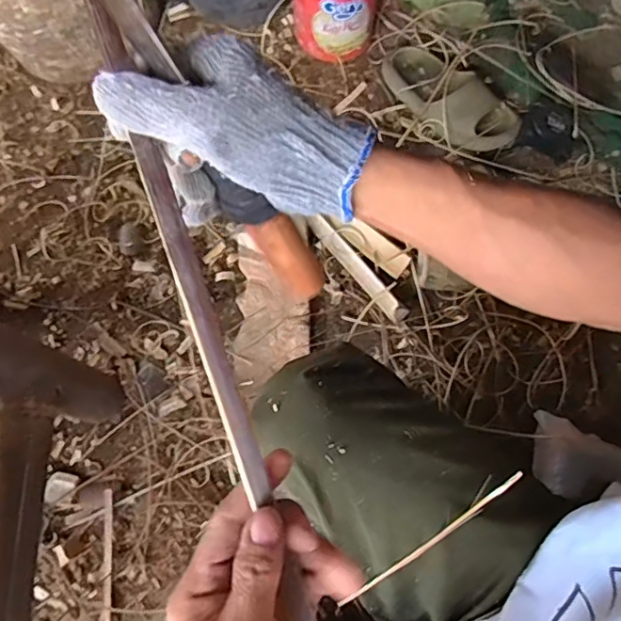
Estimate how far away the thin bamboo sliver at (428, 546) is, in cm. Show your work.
Endpoints: (338, 608), (523, 475)
Physical size ≈ 17.6 cm
Apparent size = √((523 − 338)² + (608 − 475)²) = 228 px
Focal length ≈ 560 px
Distance = focal length × physical size / apparent size = 560 × 17.6 / 228 = 43.2 cm
